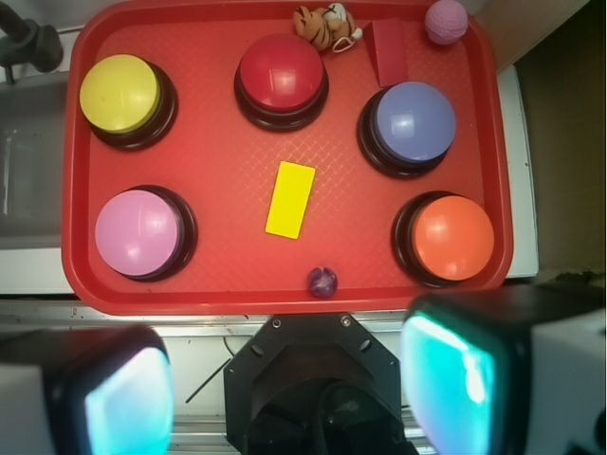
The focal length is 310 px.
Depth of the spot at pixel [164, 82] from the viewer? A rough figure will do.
27 centimeters
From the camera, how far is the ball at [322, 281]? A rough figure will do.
26 centimeters
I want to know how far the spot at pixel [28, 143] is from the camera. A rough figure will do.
30 centimeters
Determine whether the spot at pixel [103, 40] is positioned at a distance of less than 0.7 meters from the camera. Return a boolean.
True
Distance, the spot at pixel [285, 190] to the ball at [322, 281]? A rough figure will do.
8 centimeters
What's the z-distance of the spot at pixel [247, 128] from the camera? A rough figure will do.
29 centimeters
